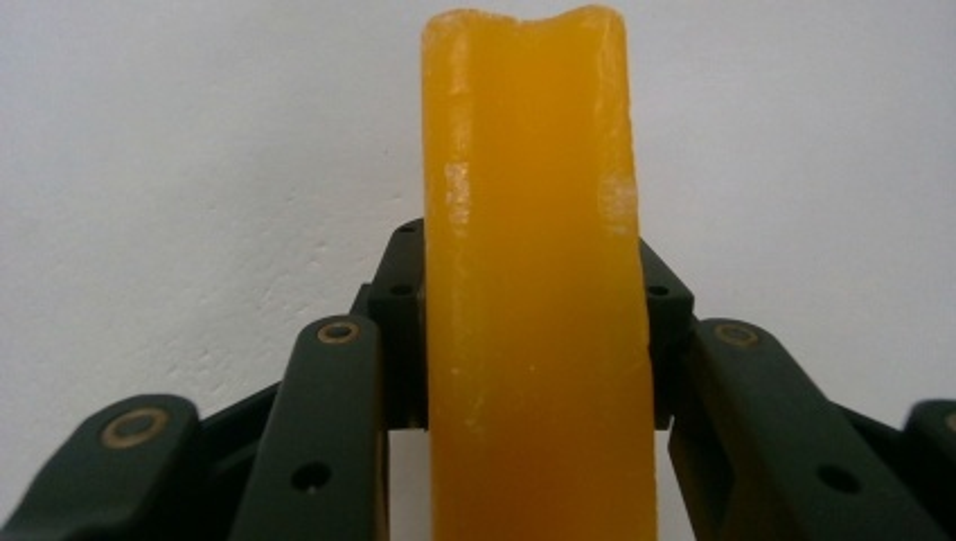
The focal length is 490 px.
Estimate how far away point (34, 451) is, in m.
0.123
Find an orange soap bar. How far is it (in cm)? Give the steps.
Position in the image: (540, 361)
Endpoints: (427, 279), (641, 272)
Apparent span = √((641 − 427)² + (279 − 272)²) = 214 px
Real span ≈ 3.4 cm
Distance from the camera = focal length × real span ÷ apparent span = 490 × 3.4 ÷ 214 = 7.8 cm
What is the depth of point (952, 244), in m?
0.135
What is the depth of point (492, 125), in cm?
7.7
